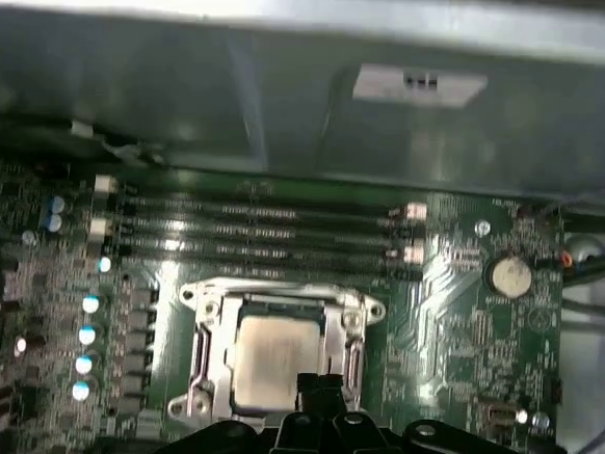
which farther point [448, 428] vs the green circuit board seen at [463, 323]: The green circuit board seen at [463, 323].
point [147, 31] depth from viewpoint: 88 mm.
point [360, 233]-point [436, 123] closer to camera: Point [436, 123].
